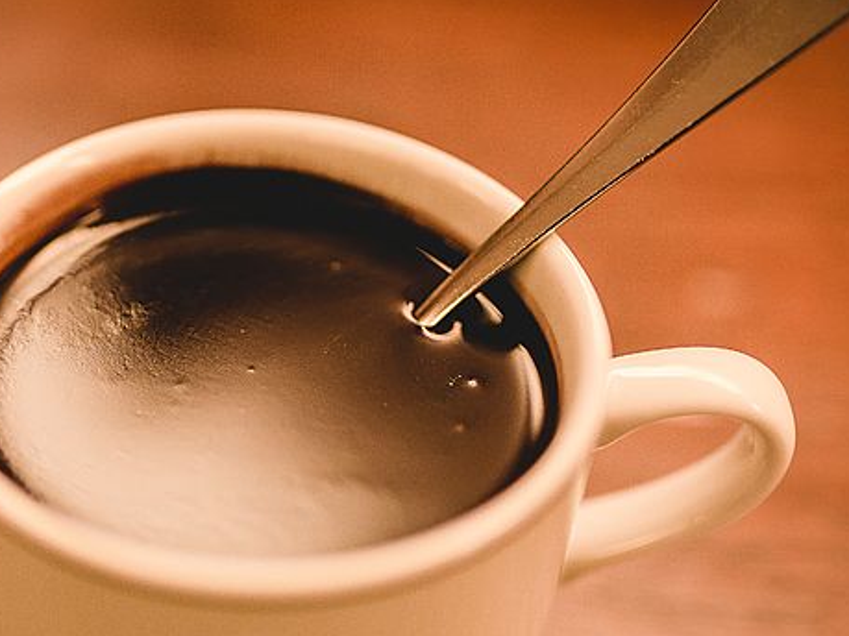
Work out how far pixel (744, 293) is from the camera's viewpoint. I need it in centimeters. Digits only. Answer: 34.4
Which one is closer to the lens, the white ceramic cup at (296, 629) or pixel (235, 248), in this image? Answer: white ceramic cup at (296, 629)
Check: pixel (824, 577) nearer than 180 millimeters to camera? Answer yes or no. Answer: No.
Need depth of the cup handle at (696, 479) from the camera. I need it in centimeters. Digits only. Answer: 26.7
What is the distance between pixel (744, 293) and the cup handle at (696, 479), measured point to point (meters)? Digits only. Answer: 0.085
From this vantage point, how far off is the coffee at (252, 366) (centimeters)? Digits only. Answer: 26.0
